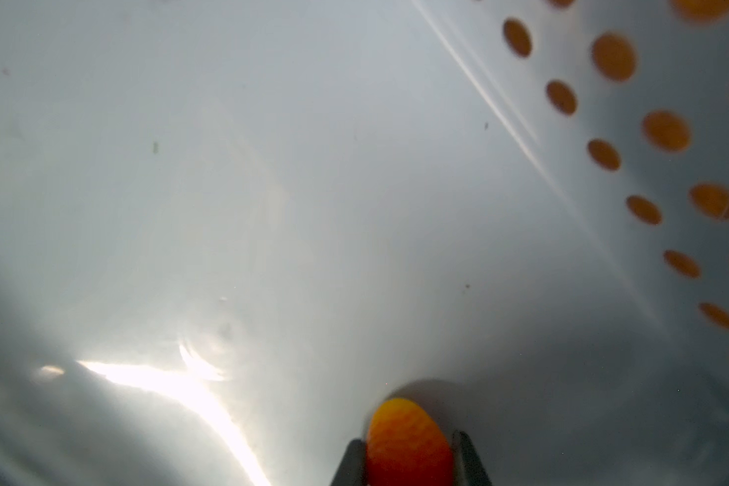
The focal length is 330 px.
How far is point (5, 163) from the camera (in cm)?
8.7
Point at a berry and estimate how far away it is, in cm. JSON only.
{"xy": [405, 467], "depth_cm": 8.4}
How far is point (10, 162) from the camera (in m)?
0.09
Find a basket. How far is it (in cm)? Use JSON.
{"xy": [226, 175], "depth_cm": 8.9}
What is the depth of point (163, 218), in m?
0.09
